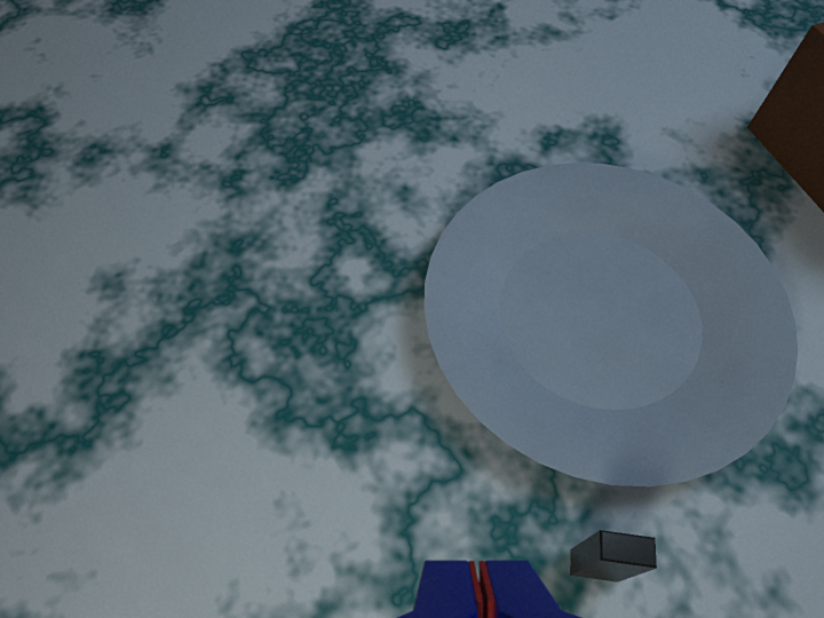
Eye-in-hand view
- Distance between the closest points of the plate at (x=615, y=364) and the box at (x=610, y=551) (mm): 27
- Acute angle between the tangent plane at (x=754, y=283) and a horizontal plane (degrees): 18
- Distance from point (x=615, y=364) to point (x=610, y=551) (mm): 114
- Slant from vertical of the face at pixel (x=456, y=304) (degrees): 72
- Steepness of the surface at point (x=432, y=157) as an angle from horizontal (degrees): 0
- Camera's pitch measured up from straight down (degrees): 29
